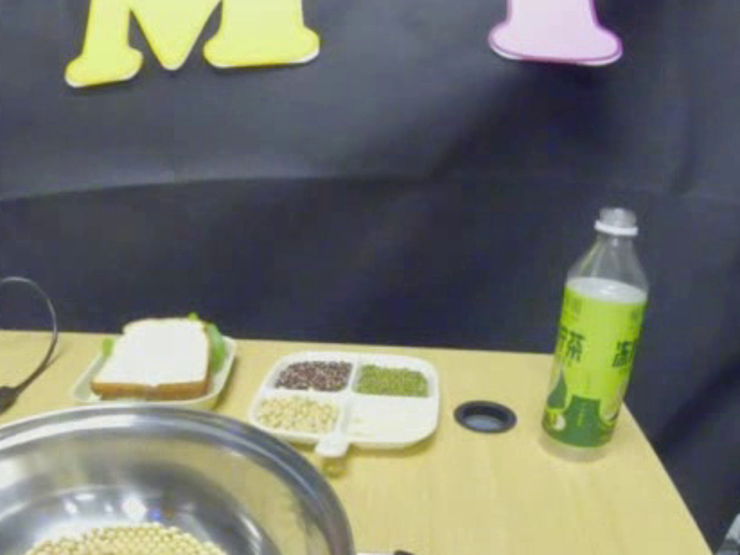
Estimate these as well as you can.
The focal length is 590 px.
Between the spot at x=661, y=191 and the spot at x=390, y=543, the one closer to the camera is the spot at x=390, y=543.
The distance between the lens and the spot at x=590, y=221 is 699 mm.
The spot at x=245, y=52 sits 695 mm from the camera.
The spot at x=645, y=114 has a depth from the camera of 657 mm.
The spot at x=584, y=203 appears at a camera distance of 694 mm.
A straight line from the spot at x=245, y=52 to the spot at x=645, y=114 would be 514 mm long.
